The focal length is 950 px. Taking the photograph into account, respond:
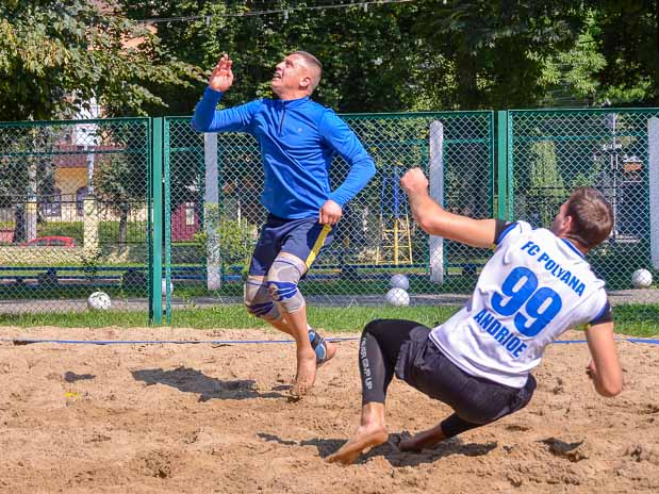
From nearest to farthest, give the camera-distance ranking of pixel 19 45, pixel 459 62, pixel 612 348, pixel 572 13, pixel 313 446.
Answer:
pixel 612 348 → pixel 313 446 → pixel 19 45 → pixel 572 13 → pixel 459 62

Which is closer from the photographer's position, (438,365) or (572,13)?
(438,365)

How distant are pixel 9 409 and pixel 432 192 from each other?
844cm

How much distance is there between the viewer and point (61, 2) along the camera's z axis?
12682mm

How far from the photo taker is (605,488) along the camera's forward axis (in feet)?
14.1

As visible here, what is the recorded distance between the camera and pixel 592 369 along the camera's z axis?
13.9 ft

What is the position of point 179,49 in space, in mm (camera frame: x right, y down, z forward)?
(-4001, -5264, 25315)

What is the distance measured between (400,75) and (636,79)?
20.0 ft

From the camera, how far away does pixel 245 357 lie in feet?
26.2

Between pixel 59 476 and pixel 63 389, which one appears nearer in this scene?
pixel 59 476

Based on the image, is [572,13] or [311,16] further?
[311,16]

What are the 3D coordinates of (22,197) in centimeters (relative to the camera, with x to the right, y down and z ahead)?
(-409, -66, 1268)

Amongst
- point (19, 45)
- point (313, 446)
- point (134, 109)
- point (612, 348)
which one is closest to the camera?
point (612, 348)

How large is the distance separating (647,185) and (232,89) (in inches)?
540

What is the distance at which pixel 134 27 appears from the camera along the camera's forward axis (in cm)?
1435

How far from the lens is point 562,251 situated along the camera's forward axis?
4058mm

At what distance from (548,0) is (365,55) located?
28.6 feet

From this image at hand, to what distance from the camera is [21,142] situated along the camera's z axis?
39.8 feet

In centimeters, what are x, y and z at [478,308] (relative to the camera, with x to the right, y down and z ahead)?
(65, 27, 417)

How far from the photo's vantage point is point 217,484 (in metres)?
4.45

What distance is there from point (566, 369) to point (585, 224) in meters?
3.38

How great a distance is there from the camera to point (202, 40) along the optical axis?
82.4 ft

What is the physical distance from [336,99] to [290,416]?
19.6 metres
